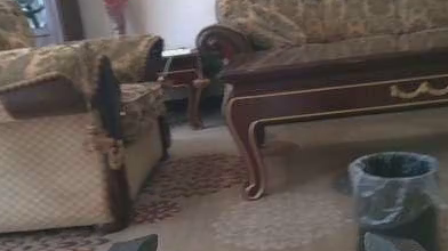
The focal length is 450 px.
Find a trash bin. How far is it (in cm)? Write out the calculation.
Pixel: (396, 191)
Edges: (356, 205), (440, 201)
Span in the image = √((440 − 356)² + (205 − 201)²) = 84 px
True span ≈ 20.5 cm
Depth = focal length × true span / span in the image = 450 × 20.5 / 84 = 109.8 cm
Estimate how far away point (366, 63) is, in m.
1.583
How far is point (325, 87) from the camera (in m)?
1.633
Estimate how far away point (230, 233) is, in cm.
151.0
